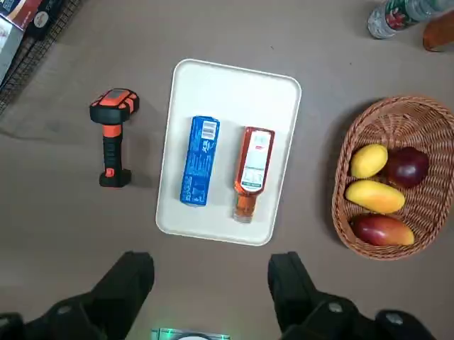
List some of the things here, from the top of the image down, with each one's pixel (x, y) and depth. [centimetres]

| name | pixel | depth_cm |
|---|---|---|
| clear plastic bottle | [391, 17] | 49.2 |
| black wire basket | [31, 51] | 53.7 |
| white tray | [239, 98] | 57.0 |
| orange black power drill | [115, 107] | 46.9 |
| brown wicker basket | [422, 123] | 58.0 |
| blue box | [203, 135] | 52.8 |
| brown bottle | [255, 156] | 53.4 |
| yellow mango | [370, 159] | 55.2 |
| dark purple fruit | [406, 167] | 54.8 |
| yellow mango | [372, 195] | 56.8 |
| dark purple fruit | [373, 229] | 58.0 |

